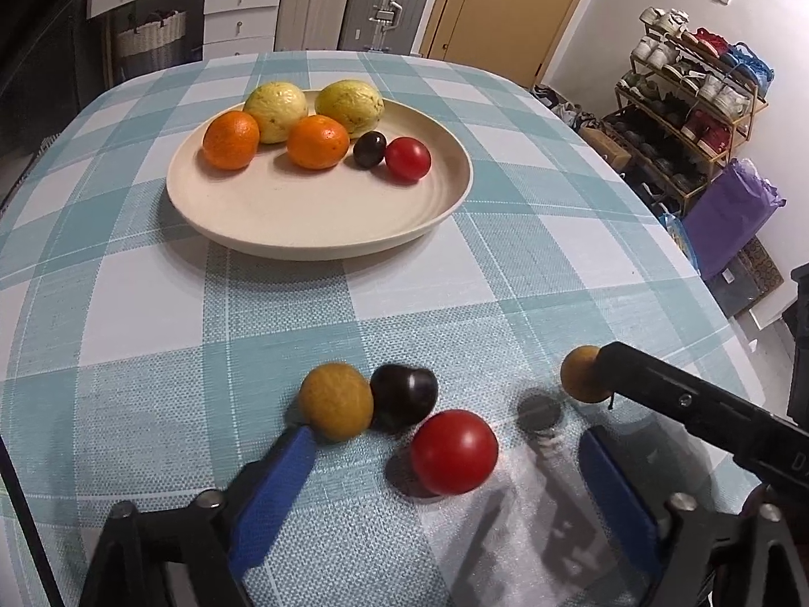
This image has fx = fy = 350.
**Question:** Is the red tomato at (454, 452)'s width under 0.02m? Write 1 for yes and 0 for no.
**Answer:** 0

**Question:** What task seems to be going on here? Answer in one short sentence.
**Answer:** The gripper seems to be sorting or moving small round fruits between the table and the plate.

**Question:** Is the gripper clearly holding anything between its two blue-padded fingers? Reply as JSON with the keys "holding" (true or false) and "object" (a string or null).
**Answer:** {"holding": false, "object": null}

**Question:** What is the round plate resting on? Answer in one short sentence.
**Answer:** The plate is on a table covered with a checked cloth.

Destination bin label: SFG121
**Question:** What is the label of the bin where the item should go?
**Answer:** SFG121

